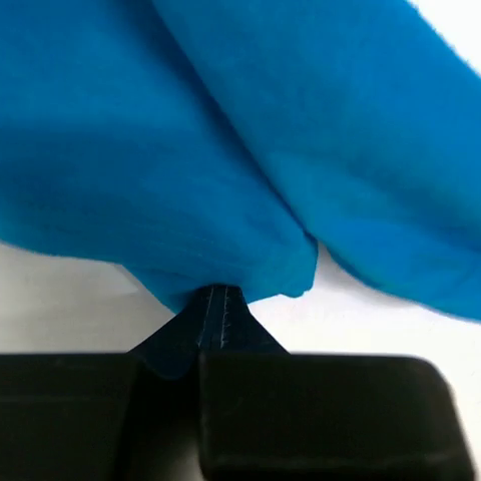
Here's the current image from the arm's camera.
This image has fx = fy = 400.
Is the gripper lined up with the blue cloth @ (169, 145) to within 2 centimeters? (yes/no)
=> No
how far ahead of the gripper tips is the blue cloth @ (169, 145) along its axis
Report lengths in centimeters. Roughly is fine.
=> 2
